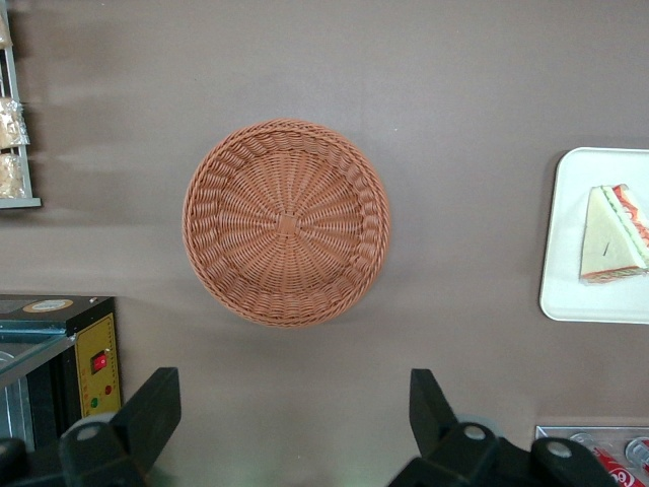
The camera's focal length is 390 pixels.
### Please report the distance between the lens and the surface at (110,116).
Approx. 58.2 centimetres.

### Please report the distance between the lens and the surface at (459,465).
Approx. 9.1 centimetres.

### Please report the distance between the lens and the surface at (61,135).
Approx. 58.7 centimetres.

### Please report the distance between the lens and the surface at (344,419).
Approx. 65.6 centimetres.

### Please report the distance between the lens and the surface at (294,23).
Approx. 55.7 centimetres.

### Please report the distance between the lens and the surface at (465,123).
Approx. 57.5 centimetres.

